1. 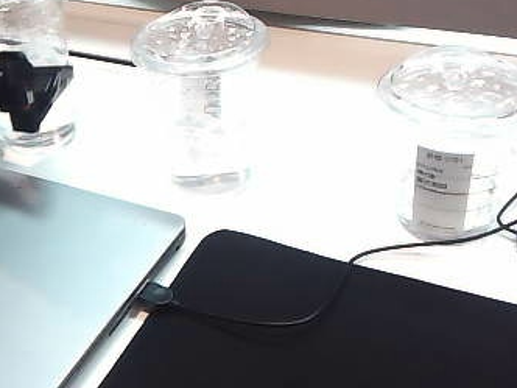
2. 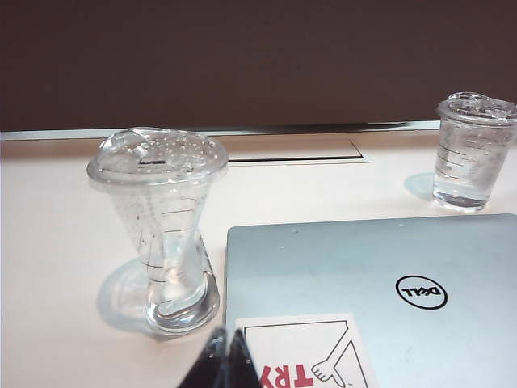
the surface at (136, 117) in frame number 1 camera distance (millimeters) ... 639
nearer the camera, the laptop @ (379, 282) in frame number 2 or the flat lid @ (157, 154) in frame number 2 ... flat lid
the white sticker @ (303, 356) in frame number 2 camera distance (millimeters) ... 256
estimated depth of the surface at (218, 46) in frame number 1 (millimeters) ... 472
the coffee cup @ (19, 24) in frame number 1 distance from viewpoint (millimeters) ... 505
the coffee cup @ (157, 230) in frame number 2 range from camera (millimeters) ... 242
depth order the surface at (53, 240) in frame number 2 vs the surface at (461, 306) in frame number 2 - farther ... surface at (53, 240) in frame number 2
